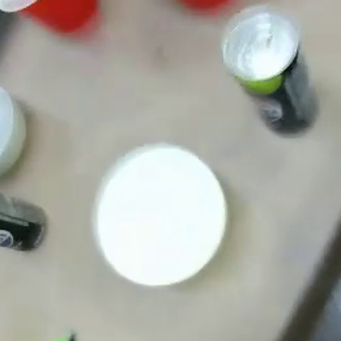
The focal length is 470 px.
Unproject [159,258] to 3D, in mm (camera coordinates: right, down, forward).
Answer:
(-9, 71, 381)

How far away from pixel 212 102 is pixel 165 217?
0.393 feet

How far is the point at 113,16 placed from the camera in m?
0.514

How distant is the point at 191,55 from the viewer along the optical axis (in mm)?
459

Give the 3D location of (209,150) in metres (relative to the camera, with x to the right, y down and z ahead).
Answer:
(0.035, -0.018, 0.426)

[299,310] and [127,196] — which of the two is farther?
[127,196]

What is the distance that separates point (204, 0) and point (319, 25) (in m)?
0.111

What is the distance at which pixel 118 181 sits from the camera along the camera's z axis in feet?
1.327

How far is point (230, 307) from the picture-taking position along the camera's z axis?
15.03 inches

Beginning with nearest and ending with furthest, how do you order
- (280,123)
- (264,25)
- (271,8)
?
1. (264,25)
2. (280,123)
3. (271,8)

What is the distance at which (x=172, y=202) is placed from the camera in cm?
39.0

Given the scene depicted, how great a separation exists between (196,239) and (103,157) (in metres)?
0.148

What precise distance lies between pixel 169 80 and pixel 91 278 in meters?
0.207

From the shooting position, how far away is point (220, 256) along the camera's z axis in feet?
1.301

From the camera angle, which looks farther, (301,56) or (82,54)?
(82,54)

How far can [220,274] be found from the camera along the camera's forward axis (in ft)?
1.289

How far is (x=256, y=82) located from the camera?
11.99 inches

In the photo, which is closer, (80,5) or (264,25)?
(264,25)

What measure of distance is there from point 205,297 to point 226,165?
0.117 meters

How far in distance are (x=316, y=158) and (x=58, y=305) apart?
287 millimetres

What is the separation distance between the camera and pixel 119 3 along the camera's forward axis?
0.515 m

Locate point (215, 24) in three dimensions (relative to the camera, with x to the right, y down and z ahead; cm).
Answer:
(4.3, -14.6, 45.7)

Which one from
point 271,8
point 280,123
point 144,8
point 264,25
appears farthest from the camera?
point 144,8
